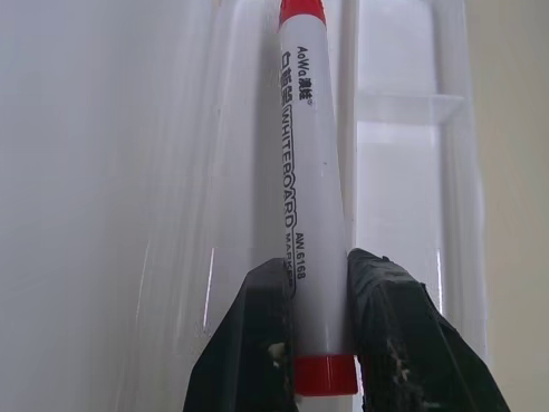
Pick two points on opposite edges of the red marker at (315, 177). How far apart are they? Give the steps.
Real size ≈ 1.3 cm
Edge pixels: (284, 180), (338, 176)
Size in the image = √((338 − 284)² + (180 − 176)²) = 54 px
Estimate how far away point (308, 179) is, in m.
0.103
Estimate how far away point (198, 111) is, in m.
0.159
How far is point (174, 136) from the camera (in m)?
0.156
